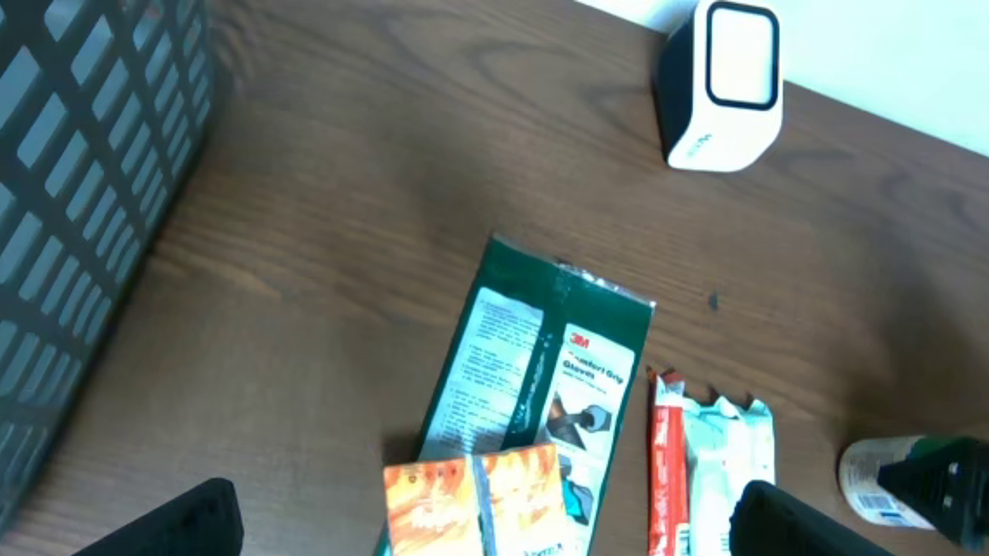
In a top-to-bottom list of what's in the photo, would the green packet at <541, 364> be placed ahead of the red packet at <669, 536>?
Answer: yes
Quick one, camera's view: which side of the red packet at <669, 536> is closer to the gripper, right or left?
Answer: left
